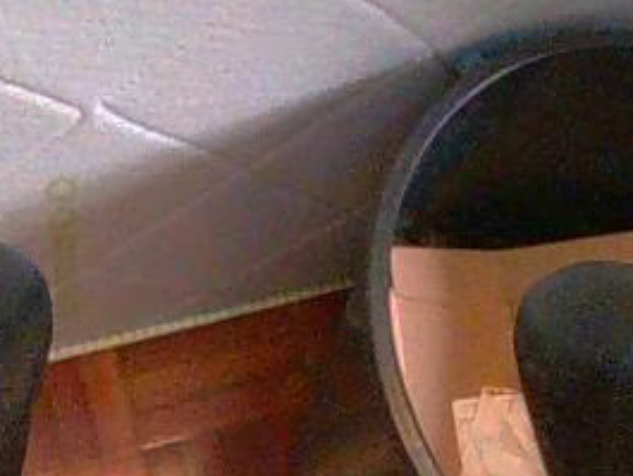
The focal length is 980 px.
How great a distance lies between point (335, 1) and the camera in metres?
0.354

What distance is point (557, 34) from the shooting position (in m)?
0.426

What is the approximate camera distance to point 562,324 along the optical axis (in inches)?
3.76

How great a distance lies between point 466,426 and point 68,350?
0.260m

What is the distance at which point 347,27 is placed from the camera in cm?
37.2

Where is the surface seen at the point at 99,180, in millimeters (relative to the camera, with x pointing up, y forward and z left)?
(24, 409, 95)

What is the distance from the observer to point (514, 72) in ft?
1.355

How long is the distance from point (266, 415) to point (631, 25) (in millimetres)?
310

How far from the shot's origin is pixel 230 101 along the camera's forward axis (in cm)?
39.1

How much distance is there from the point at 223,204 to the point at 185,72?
128 mm

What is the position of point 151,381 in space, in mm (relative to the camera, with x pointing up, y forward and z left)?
(-90, 596, 105)

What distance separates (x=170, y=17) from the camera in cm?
32.3

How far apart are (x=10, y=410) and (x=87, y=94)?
28.0cm

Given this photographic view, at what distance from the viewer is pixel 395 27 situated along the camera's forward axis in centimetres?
38.5

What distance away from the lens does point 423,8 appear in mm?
380

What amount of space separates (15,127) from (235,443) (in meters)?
0.304

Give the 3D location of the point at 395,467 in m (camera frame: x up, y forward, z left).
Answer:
(-0.080, 0.338, -0.026)
